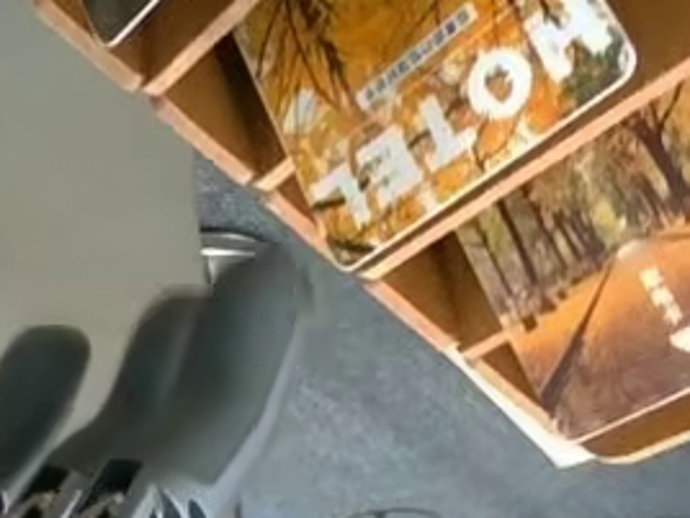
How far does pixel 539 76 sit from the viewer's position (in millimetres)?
165

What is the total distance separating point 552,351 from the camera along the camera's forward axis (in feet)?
0.68

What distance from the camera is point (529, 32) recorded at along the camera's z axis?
6.54 inches

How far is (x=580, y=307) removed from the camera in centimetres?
20.3

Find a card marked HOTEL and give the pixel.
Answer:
(436,39)
